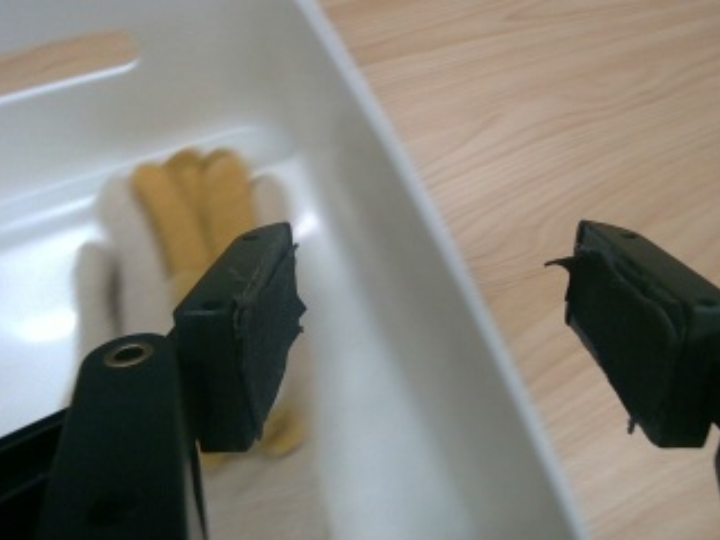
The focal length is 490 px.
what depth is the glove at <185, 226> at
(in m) About 0.227 meters from the camera.
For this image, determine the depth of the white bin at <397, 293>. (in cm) Depth: 24.4 centimeters.
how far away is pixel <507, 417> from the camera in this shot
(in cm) Looks like 22.9 centimeters.
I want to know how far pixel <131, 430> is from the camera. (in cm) It's 6.1 centimeters away.
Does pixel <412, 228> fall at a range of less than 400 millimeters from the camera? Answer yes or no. yes
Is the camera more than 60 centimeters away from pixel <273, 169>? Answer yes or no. no
